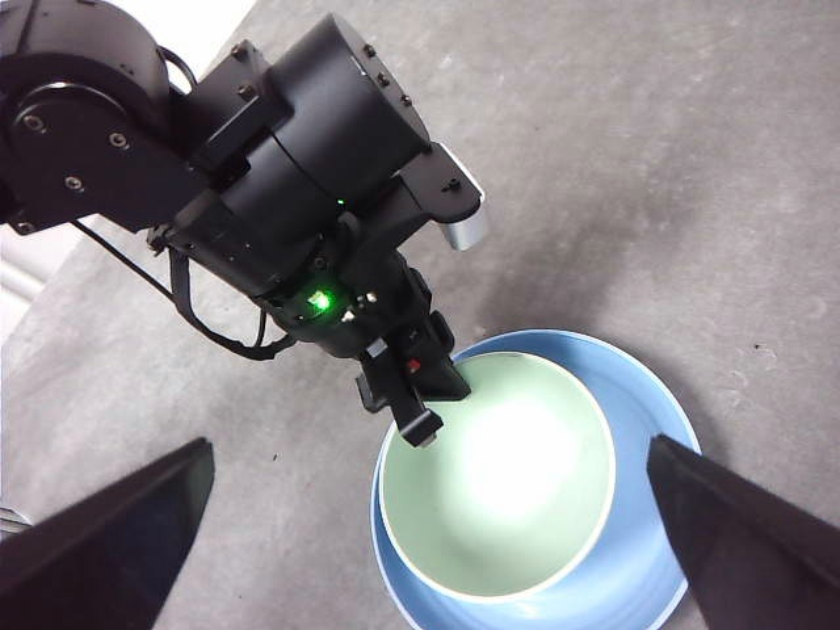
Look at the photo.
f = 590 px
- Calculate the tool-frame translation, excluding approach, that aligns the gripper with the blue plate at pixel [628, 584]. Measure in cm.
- Right 10.4 centimeters, then down 17.5 centimeters.
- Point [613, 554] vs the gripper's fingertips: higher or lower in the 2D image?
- Lower.
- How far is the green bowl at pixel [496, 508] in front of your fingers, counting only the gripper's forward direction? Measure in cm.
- About 17.8 centimeters.
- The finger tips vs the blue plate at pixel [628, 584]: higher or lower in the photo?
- Higher.
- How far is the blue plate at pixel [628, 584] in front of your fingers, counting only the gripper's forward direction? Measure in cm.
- About 13.7 centimeters.
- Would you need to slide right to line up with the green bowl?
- Yes.
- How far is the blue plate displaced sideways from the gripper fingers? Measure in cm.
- Right 10.4 centimeters.
